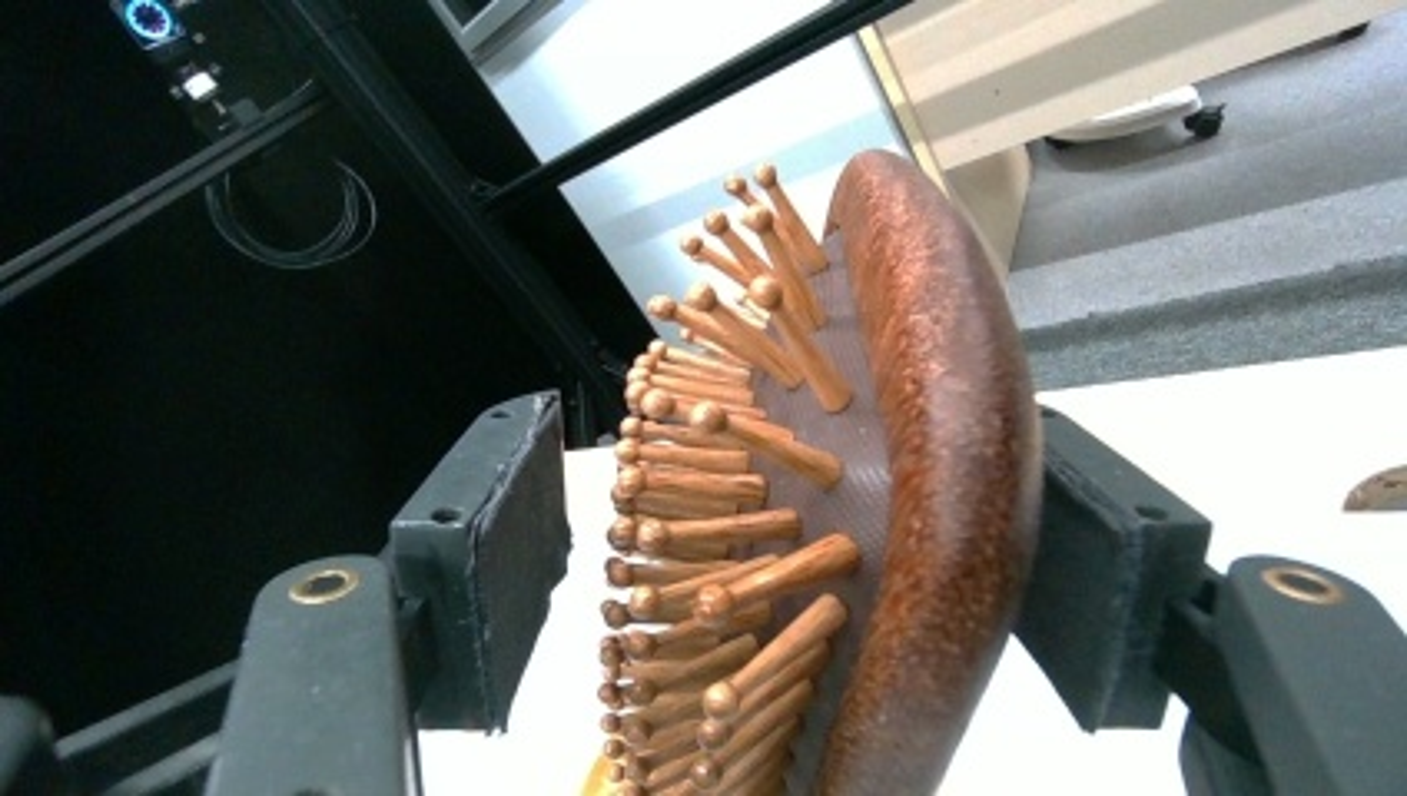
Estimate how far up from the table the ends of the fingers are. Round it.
approximately 17cm
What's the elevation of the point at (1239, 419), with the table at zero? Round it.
approximately 0cm
